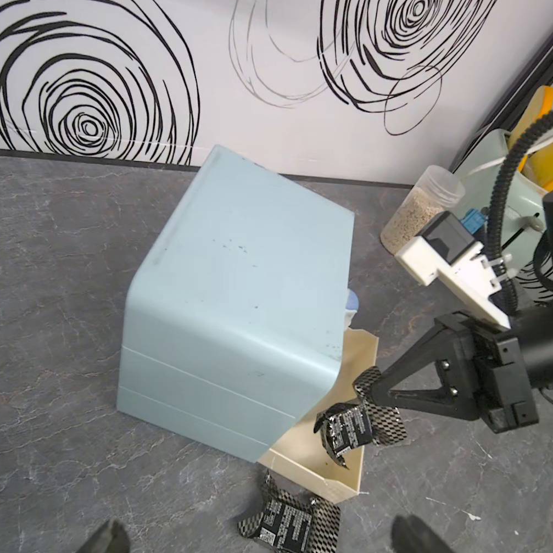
the black checkered cookie packet at (350, 434) left-right relation to gripper - right
